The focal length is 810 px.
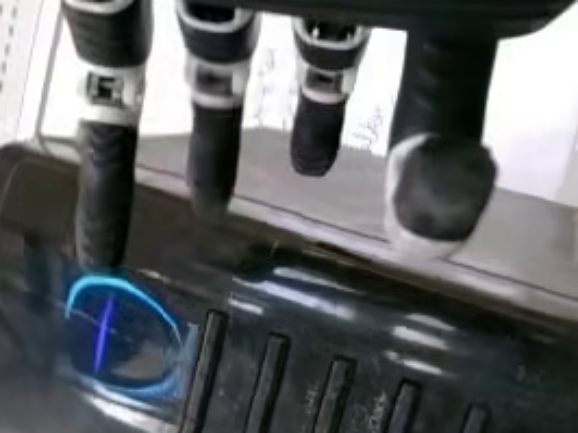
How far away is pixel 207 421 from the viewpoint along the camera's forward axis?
21.3 centimetres

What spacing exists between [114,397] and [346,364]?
0.069 meters

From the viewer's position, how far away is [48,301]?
22.6cm

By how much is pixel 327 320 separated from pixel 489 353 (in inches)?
1.61

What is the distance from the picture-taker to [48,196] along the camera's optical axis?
22.5 centimetres

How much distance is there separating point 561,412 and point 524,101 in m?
0.611

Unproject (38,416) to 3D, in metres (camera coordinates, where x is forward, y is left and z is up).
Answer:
(0.231, 0.075, -0.060)

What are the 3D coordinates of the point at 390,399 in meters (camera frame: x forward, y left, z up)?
(0.197, -0.025, -0.045)

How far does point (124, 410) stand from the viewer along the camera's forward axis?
22.1 cm

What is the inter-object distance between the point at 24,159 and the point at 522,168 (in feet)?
1.993

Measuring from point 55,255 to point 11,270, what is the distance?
1.7 centimetres

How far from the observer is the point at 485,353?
190mm

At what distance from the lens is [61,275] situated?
22.3cm

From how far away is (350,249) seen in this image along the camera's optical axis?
207mm

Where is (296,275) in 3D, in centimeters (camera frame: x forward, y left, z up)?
(20.5, -0.2, -1.5)

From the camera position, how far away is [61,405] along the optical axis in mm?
228

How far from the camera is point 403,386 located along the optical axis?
7.71 inches

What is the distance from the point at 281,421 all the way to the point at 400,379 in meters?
0.034
